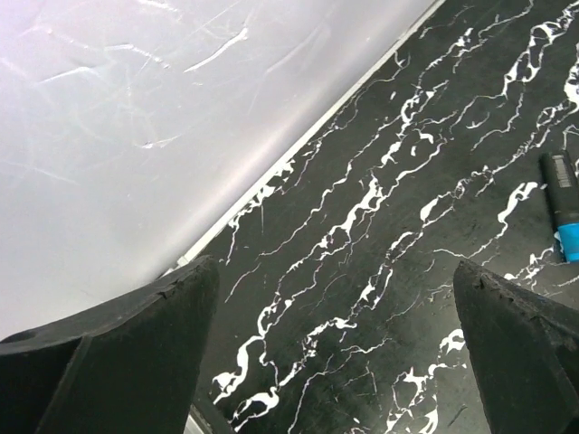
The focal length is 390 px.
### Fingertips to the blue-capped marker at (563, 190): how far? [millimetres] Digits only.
294

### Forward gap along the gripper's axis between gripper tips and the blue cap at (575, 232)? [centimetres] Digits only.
12.9

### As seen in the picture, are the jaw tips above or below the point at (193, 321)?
above

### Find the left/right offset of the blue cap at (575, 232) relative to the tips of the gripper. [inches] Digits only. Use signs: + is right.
+8.2

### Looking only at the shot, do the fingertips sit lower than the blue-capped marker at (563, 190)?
yes

